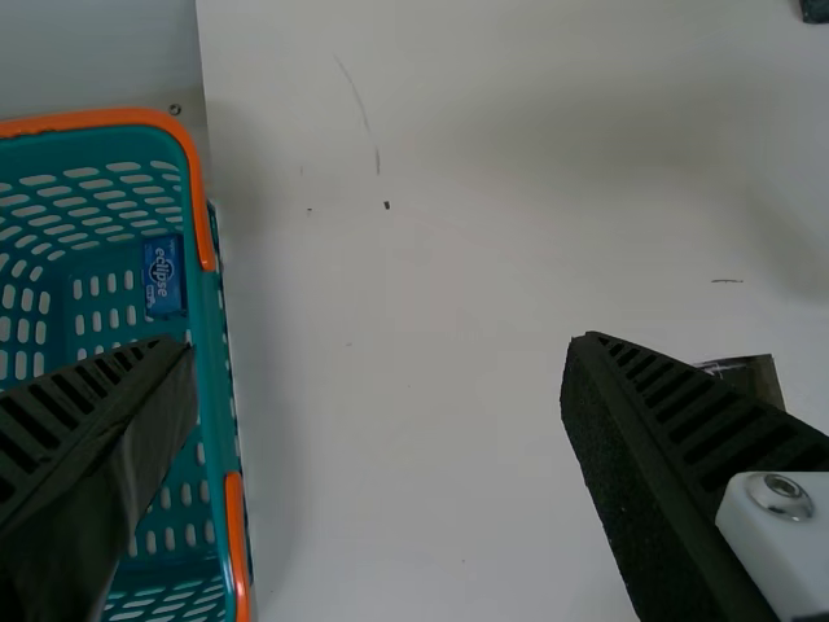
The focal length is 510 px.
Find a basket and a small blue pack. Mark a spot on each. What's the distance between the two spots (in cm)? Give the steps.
Basket: pixel (99, 182), depth ≈ 40.4 cm
Small blue pack: pixel (165, 301), depth ≈ 48.5 cm
Gap across the image ≈ 9.7 cm
Depth gap = 48.5 - 40.4 = 8.1 cm
Straight-line distance = √(gap across the image² + depth gap²) = √(9.7² + 8.1²) = 12.6 cm
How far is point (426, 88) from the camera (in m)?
0.395
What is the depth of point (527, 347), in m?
0.361
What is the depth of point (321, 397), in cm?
35.6
